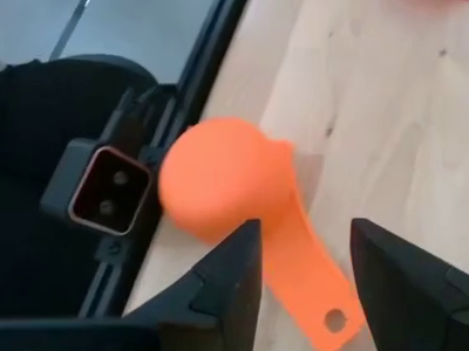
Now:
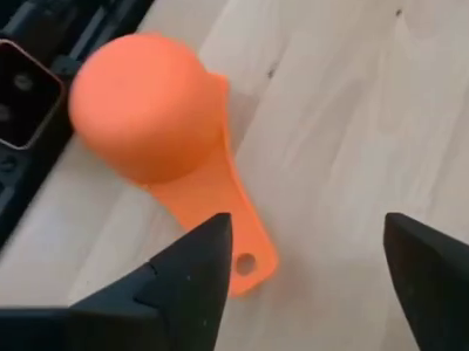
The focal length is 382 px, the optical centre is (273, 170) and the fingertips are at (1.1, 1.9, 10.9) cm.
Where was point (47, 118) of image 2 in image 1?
[140, 205]
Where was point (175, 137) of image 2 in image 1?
[250, 203]
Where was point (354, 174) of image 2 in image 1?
[429, 213]
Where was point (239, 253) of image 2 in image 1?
[327, 310]
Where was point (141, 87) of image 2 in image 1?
[216, 167]
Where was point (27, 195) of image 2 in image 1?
[133, 273]
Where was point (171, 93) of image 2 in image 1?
[243, 167]
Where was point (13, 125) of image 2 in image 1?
[116, 215]
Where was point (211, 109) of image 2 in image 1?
[279, 173]
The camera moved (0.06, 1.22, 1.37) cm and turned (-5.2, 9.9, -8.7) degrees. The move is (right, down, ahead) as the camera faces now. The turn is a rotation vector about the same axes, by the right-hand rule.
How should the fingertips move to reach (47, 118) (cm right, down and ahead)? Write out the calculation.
Same point in image 1: (140, 205)
Lens distortion: small
Without the rotation = (140, 205) rotated by (5.2, -9.9, 8.7) degrees = (59, 144)
Shift in y = 144 - 118 = 26 px
Pixels from centre = 144 - 170 = -26 px
Depth = (focal length * move down - pixels from centre * move ahead) / shift = (382 * 1.22 - (-26) * 1.37) / 26 = (466.04 - (-35.62)) / 26 = 501.66 / 26 = 19.3 cm
Right of the camera = (x - centre x) * depth / focal length = (47 - 273) * 19.3 / 382 = -11.4 cm
Down from the camera = (y - centre y) * depth / focal length = (118 - 170) * 19.3 / 382 = -2.6 cm
Offset = (right, down, depth) - fingertips = (-11.4, -2.6, 19.3) - (1.1, 1.9, 10.9) = (-12.5, -4.5, 8.4) cm
Is that point where the fingertips would close? no
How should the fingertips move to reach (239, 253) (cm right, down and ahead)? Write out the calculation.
Same point in image 1: (327, 310)
Lens distortion: small
Without the rotation = (327, 310) rotated by (5.2, -9.9, 8.7) degrees = (242, 273)
Shift in y = 273 - 253 = 20 px
Pixels from centre = 273 - 170 = 103 px
Depth = (focal length * move down - pixels from centre * move ahead) / shift = (382 * 1.22 - 103 * 1.37) / 20 = (466.04 - 141.11) / 20 = 324.93 / 20 = 16.2 cm
Right of the camera = (x - centre x) * depth / focal length = (239 - 273) * 16.2 / 382 = -1.4 cm
Down from the camera = (y - centre y) * depth / focal length = (253 - 170) * 16.2 / 382 = 3.5 cm
Offset = (right, down, depth) - fingertips = (-1.4, 3.5, 16.2) - (1.1, 1.9, 10.9) = (-2.5, 1.6, 5.3) cm
Is that point where the fingertips would close? no
